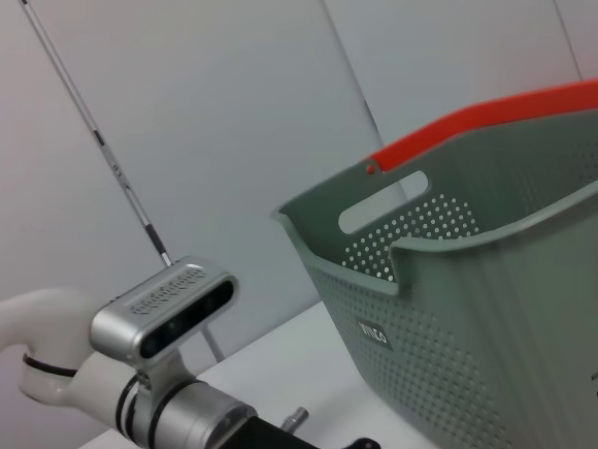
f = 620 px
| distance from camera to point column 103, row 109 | 81.2 centimetres |
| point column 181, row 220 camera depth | 85.9 centimetres |
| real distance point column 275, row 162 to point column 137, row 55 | 23.1 centimetres |
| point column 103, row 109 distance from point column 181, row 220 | 17.4 centimetres |
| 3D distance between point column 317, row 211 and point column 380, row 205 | 33.5 centimetres |
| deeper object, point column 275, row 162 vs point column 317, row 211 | Point column 275, row 162 |
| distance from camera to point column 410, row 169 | 66.8 centimetres |
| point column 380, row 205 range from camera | 95.2 centimetres |
